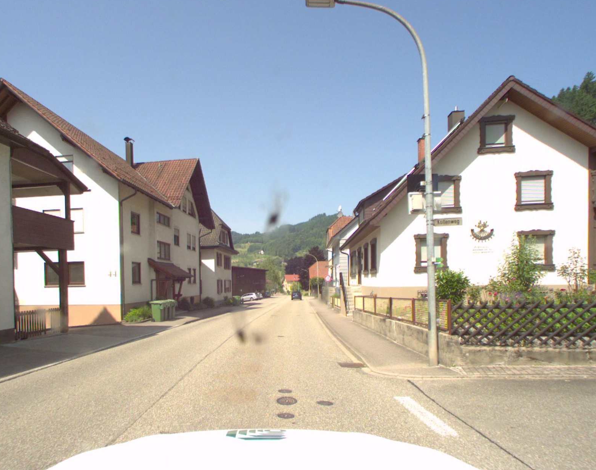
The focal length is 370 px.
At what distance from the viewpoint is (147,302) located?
69.2 ft

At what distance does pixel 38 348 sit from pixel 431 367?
9.86 m

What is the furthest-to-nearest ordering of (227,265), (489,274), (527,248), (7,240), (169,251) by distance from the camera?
(227,265)
(169,251)
(489,274)
(527,248)
(7,240)

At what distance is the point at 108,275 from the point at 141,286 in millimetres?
2597

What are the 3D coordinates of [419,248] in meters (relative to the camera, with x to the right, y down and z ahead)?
(5.15, 0.67, 17.01)

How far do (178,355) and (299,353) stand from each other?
9.84 ft

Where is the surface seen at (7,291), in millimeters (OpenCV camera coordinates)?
(-8311, 1533, 9396)

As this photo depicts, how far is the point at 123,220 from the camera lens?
19.1 m

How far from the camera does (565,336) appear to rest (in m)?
6.78

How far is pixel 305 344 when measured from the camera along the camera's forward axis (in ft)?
34.6

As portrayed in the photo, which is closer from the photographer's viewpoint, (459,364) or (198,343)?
(459,364)

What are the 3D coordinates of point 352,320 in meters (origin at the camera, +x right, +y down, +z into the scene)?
(2.47, 4.06, 17.51)

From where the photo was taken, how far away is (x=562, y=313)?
751 centimetres

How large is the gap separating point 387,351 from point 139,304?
1596 cm

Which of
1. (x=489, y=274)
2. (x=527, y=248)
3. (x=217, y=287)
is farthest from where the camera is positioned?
(x=217, y=287)

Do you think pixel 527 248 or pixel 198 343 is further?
pixel 527 248

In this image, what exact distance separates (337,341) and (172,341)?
5.29 metres

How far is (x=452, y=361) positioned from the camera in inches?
280

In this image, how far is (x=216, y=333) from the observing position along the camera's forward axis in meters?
13.1

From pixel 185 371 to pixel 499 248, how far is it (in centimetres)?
1497

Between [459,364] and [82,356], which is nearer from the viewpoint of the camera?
[459,364]

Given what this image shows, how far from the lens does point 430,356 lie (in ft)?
23.8

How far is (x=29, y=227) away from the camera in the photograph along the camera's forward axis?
416 inches
